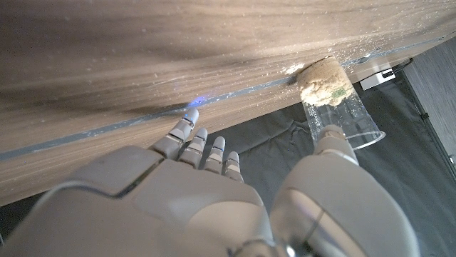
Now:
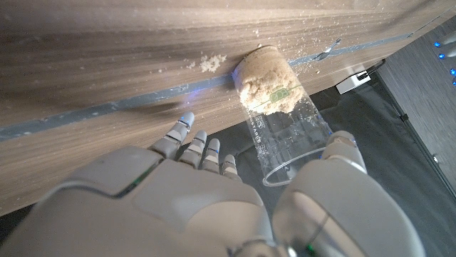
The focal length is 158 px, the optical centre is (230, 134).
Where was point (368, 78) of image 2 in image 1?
[393, 76]
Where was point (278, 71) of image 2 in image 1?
[338, 76]
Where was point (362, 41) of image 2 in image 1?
[396, 47]
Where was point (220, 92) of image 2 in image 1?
[282, 87]
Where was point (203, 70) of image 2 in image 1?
[286, 73]
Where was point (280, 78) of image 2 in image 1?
[339, 81]
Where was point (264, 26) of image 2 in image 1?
[336, 45]
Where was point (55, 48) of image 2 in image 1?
[242, 65]
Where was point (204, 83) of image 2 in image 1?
[279, 80]
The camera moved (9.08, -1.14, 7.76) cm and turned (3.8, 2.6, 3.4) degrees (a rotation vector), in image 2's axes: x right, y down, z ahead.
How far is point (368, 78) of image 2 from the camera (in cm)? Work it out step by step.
Same point in image 1: (393, 76)
Lens distortion: small
Without the rotation = (393, 76) rotated by (-3.8, -2.6, -3.4) degrees = (372, 81)
Shift in x = 372 - 368 = 4 px, too small to triangulate
Depth ≈ 71.2 cm
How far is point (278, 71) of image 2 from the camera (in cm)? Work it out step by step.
Same point in image 1: (338, 76)
Lens distortion: small, but non-square pixels can throw off triangulation
Depth ≈ 15.9 cm
